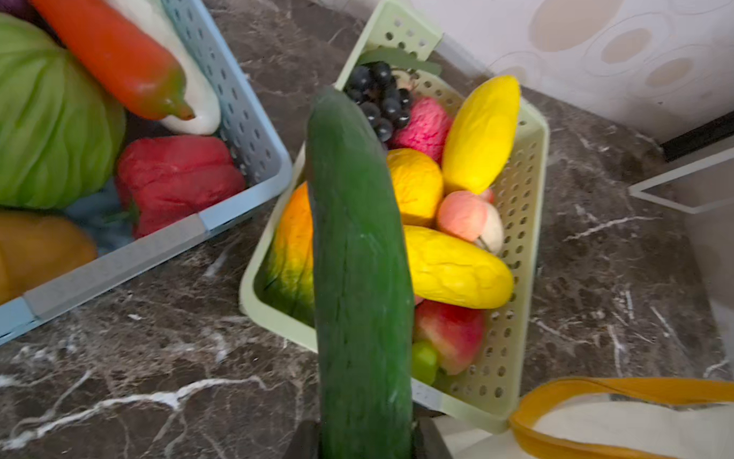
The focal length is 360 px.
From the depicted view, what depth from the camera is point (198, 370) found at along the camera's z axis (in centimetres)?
24.8

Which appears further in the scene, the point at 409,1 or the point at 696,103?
the point at 696,103

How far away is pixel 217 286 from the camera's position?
26.9cm

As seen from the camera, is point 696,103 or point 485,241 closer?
point 485,241

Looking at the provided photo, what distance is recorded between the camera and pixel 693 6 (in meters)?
0.452

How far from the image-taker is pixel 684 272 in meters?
0.587

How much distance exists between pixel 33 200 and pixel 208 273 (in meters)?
0.109

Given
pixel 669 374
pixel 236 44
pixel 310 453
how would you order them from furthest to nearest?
pixel 669 374
pixel 236 44
pixel 310 453

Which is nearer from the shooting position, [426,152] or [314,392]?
[314,392]

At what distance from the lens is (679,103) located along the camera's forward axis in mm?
615

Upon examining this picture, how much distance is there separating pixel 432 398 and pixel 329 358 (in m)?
0.171

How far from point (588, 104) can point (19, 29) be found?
694 mm

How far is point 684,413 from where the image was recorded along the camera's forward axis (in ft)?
0.744

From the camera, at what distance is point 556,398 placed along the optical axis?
0.920 feet

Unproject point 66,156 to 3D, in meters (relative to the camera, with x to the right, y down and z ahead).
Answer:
(-0.155, -0.035, 0.185)

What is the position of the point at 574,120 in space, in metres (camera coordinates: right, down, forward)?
(0.328, -0.161, 0.573)

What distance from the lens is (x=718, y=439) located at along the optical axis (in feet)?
0.658

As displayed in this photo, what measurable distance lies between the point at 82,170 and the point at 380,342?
0.656ft

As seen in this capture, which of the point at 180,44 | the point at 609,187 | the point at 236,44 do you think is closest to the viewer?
the point at 180,44

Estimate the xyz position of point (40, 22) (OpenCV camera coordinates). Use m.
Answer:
(-0.204, -0.121, 0.225)

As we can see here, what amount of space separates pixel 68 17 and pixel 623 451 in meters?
0.348

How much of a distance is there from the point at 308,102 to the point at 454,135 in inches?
5.73

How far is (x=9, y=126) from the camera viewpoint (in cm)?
16.7
